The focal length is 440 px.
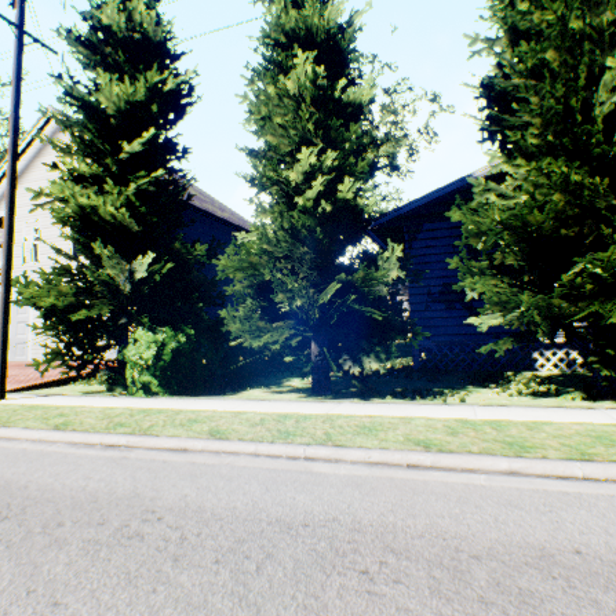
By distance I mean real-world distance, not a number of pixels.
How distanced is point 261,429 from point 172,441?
1156mm

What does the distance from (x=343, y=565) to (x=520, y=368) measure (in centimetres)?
1080

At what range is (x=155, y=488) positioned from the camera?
4196 mm

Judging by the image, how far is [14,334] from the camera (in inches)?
778

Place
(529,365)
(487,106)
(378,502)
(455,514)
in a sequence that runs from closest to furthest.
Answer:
(455,514) → (378,502) → (487,106) → (529,365)

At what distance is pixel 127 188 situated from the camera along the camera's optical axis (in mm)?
11697

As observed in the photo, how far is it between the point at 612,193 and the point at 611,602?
23.6 feet

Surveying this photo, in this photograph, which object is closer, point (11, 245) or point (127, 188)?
point (11, 245)

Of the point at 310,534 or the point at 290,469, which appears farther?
the point at 290,469

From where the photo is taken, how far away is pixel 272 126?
29.9 ft

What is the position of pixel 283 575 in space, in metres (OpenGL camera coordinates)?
(-0.14, -1.52, -2.65)

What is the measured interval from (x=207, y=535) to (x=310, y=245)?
22.2 feet

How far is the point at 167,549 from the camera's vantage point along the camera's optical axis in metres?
3.00

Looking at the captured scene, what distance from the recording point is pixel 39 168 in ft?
64.8

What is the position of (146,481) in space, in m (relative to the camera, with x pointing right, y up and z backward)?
(-1.57, -1.67, -4.40)

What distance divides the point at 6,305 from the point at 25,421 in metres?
4.07

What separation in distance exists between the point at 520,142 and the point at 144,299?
9930mm

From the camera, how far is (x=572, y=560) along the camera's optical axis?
273cm

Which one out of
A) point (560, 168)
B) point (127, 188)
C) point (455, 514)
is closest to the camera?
point (455, 514)

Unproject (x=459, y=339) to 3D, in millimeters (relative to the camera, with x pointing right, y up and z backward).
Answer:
(4209, -843, -12391)

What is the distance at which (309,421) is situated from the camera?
258 inches

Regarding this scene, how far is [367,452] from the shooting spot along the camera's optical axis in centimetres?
481

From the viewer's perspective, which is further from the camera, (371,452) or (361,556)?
(371,452)
